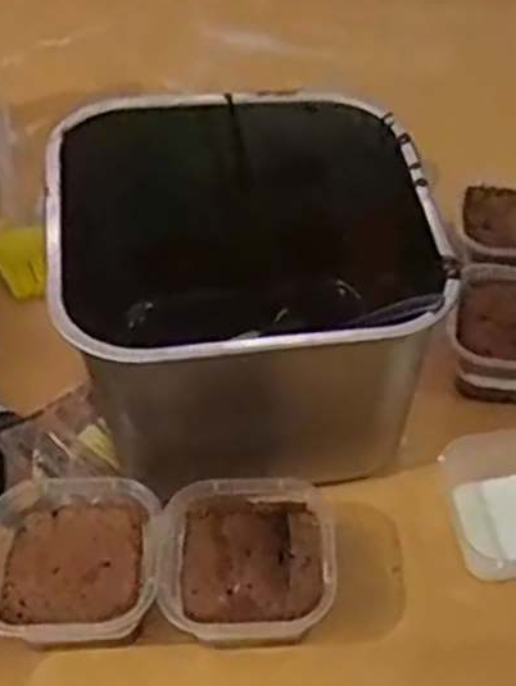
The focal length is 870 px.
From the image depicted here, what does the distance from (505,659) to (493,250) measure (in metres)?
0.248

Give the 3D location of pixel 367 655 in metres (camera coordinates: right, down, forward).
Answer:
(0.052, 0.151, 0.398)

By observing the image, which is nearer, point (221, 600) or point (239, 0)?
point (221, 600)

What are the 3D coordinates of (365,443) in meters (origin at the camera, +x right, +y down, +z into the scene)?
(0.056, 0.052, 0.444)

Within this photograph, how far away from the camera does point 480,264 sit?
51.6cm

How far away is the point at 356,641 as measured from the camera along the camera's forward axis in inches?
15.86

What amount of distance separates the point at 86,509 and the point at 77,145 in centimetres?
19.3

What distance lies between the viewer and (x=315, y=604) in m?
0.370

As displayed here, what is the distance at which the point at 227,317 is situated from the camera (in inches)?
20.77

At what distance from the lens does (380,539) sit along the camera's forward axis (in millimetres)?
439

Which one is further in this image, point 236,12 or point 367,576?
point 236,12

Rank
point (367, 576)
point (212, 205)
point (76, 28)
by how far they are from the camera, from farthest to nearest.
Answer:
point (76, 28) → point (212, 205) → point (367, 576)

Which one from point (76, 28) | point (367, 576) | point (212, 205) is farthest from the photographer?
point (76, 28)

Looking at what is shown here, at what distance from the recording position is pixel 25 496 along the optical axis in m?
0.458

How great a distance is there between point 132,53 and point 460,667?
0.577 m

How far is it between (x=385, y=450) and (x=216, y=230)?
15.7 cm

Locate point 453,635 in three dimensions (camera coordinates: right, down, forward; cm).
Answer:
(9.6, 14.5, 40.6)

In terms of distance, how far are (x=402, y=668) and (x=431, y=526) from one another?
0.263 ft

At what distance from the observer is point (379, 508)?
45.0cm

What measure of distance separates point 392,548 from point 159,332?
19.3 cm

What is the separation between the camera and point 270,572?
1.268ft

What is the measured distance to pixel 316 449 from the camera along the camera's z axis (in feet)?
1.449

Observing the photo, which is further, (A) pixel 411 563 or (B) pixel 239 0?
(B) pixel 239 0
